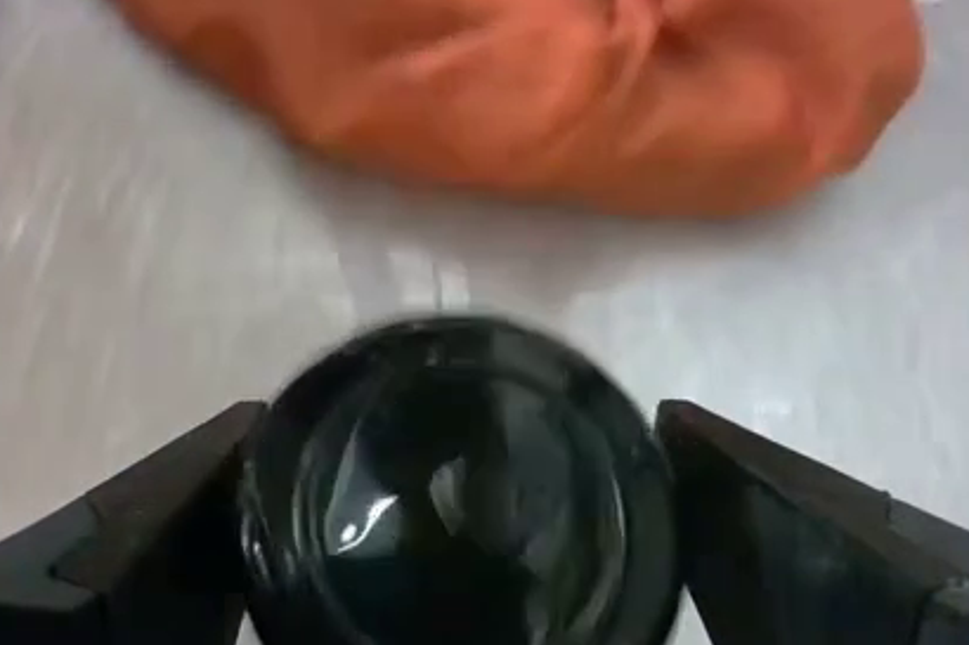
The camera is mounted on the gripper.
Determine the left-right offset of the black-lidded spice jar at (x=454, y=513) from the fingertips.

Left 0.4 cm

